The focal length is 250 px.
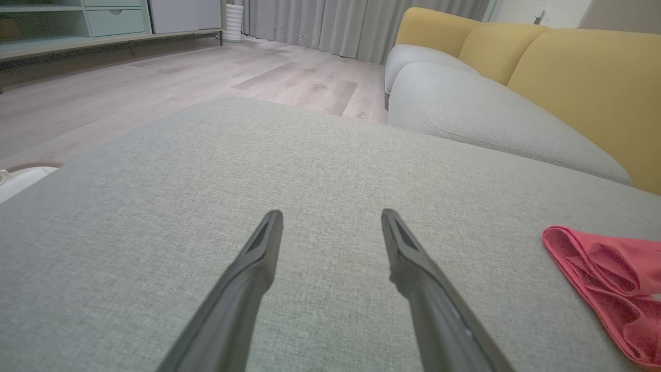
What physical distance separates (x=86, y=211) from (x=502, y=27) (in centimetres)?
233.8

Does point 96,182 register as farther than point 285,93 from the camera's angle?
No

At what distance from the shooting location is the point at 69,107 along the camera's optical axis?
1.064m

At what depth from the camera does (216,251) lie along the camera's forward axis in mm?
171

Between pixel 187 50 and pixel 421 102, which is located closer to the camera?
pixel 421 102

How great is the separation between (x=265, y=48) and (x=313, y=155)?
3073mm

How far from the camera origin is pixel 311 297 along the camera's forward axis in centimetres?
15.7

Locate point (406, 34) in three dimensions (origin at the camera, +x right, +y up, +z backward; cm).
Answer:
(72.5, 156.6, -239.3)

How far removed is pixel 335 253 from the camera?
0.182 meters

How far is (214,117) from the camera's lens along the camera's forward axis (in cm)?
34.7

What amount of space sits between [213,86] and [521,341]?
1791 mm

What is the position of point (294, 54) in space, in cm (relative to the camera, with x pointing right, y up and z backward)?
(-41.0, 163.0, -285.4)

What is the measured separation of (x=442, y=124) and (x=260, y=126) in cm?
46.7

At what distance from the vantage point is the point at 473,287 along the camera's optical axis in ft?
0.580

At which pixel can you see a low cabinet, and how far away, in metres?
(77,26), 1.286 metres

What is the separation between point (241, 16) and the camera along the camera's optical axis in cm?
272.7

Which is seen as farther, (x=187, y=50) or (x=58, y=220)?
(x=187, y=50)

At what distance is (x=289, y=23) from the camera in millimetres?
3230
